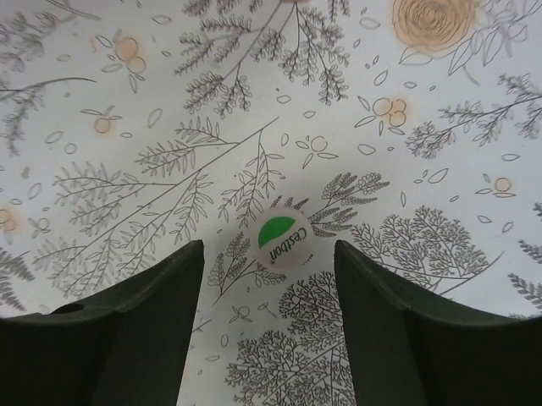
> camera to the whitish bottle cap seen at x=284, y=239 distance pls
Report lengths in centimetres. Roughly is fine. Return JSON.
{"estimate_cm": 17}
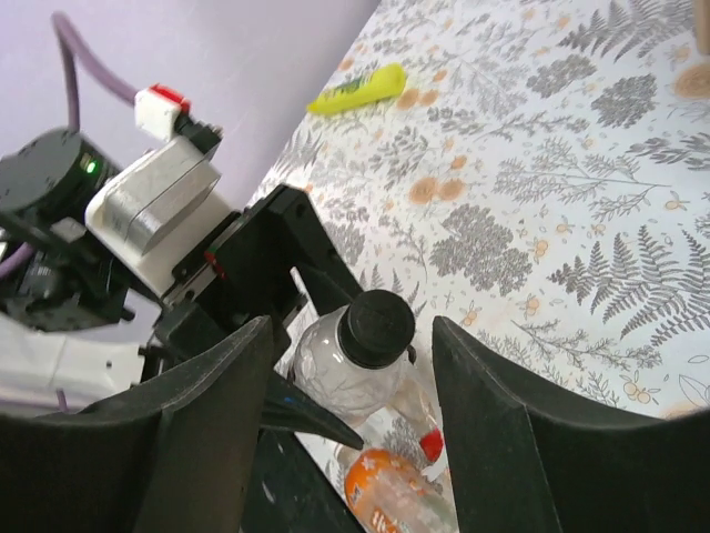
> camera to the black cap seen at x=381, y=324 distance pls
Report lengths in centimetres. Roughly is fine. Return JSON.
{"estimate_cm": 18}
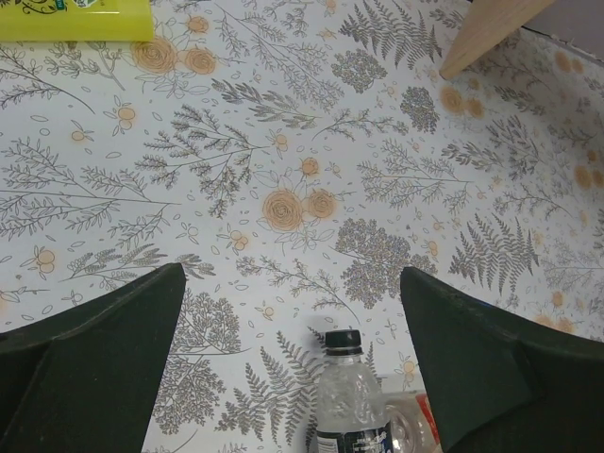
> camera to the blue-labelled bottle seen at x=346, y=414 distance pls
Report lengths in centimetres. Roughly is fine. Return JSON.
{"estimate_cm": 28}
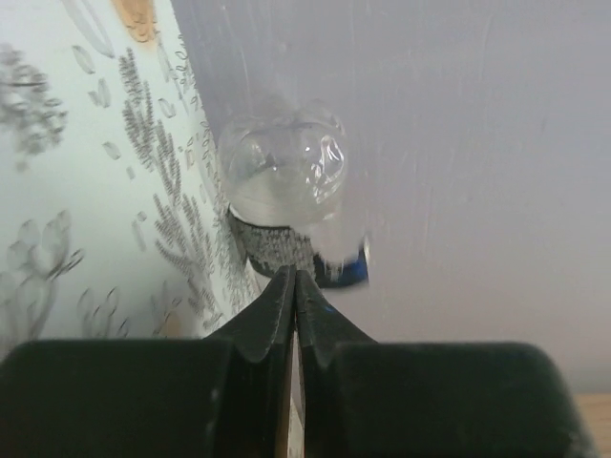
> camera to the spot at pixel x=384, y=14 distance pls
Report lengths in centimetres. Roughly is fine. Return JSON.
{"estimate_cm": 17}
